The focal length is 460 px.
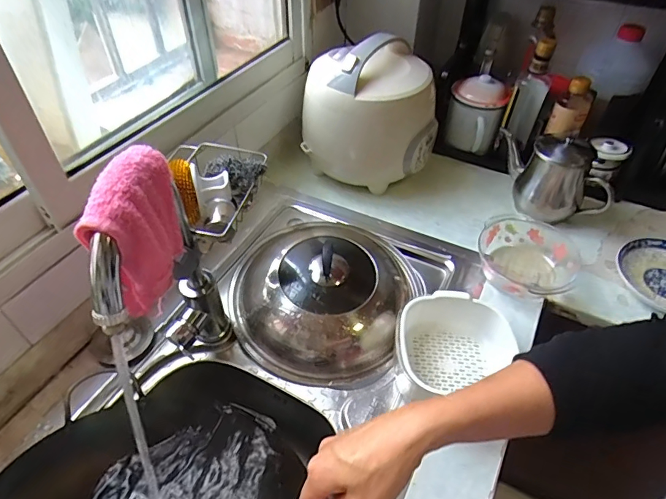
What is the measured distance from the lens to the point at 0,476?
1.601ft

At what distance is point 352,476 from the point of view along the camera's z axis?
343 millimetres

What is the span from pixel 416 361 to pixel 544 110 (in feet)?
1.869

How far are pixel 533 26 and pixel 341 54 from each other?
41.2 centimetres

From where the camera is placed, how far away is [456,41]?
2.955 ft

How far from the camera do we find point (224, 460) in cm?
57.9

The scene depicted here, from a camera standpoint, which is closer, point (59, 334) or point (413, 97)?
point (59, 334)

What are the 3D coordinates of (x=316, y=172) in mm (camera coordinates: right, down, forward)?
(-32, -153, 908)

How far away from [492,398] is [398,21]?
82.0 centimetres

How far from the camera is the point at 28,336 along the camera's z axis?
57.0 centimetres

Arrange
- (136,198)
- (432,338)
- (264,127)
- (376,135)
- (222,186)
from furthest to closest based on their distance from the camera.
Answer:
1. (264,127)
2. (376,135)
3. (432,338)
4. (222,186)
5. (136,198)

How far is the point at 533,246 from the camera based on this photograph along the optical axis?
30.90 inches

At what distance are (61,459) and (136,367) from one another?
13.7cm

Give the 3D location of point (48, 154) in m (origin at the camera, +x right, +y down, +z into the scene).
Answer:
(-0.325, -0.109, 0.520)

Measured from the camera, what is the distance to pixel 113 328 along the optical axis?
36.6cm

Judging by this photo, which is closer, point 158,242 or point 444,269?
point 158,242

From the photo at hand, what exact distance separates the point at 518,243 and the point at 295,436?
49.1cm

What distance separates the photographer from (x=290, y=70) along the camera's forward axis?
0.880 meters

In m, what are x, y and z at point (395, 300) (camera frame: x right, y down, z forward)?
(0.104, 0.084, 0.755)

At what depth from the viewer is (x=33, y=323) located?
57.4cm

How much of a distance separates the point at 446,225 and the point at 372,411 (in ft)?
1.247

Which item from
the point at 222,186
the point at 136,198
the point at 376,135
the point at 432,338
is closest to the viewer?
the point at 136,198

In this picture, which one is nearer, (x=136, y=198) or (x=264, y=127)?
(x=136, y=198)
